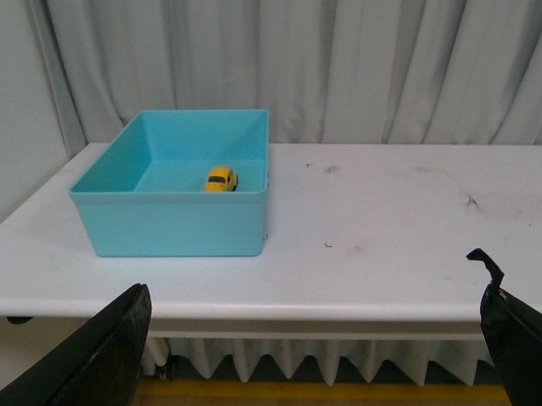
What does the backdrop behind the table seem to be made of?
It seems to be made of fabric, hanging in folds like a curtain.
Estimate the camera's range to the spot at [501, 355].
93 mm
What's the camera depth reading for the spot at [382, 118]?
749 mm
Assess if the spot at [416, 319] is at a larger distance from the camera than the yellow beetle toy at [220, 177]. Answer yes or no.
No
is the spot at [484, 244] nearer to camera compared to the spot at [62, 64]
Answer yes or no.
Yes
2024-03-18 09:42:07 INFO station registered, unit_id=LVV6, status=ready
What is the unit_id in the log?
The unit_id is LVV6.
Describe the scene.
A white table stands in front of pale grey curtains, with an open turquoise box on its left side. A small yellow toy car is visible in the box. Dark gripper fingers show at the lower left and right edges of the photo.
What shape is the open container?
It is roughly rectangular, with sides that taper slightly toward the bottom.
